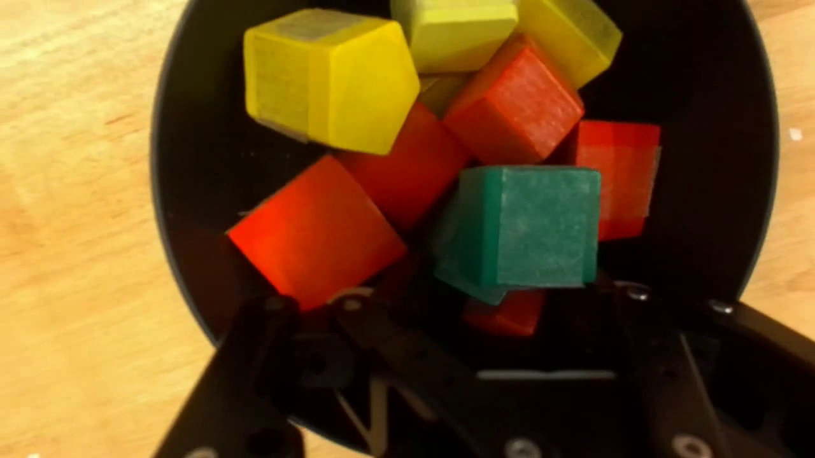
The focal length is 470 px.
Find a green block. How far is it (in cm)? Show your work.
Location: (547, 227)
Edges: (458, 226), (597, 228)
Apparent size = √((597 − 458)² + (228 − 226)²) = 139 px
Real size ≈ 3.8 cm
Depth = focal length × real size ÷ apparent size = 470 × 3.8 ÷ 139 = 12.8 cm
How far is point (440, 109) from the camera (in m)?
0.153
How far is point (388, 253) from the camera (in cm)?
14.7
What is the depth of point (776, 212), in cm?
20.0
